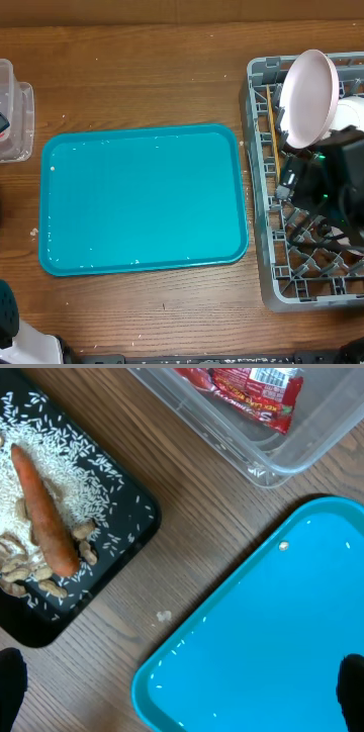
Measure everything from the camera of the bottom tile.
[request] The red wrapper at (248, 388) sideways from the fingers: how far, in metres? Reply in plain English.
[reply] I need to move sideways to line up with the red wrapper at (248, 388), and the move is 0.054 metres right.
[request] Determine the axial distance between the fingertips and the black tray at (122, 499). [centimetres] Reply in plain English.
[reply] Moving straight along its axis, the tool tip reaches the level of the black tray at (122, 499) after 23.3 centimetres.
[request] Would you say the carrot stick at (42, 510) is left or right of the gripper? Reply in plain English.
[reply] Relative to the end effector, the carrot stick at (42, 510) falls on the left.
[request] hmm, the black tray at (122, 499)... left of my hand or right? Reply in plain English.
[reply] The side of the gripper that the black tray at (122, 499) is on is the left.
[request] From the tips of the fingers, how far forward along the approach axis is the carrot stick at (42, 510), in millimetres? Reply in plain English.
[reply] The forward distance from the fingertips along the tool axis to the carrot stick at (42, 510) is 215 millimetres.
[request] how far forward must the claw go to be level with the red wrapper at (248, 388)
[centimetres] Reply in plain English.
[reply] The approach-axis offset between the TCP and the red wrapper at (248, 388) is 23.5 centimetres.
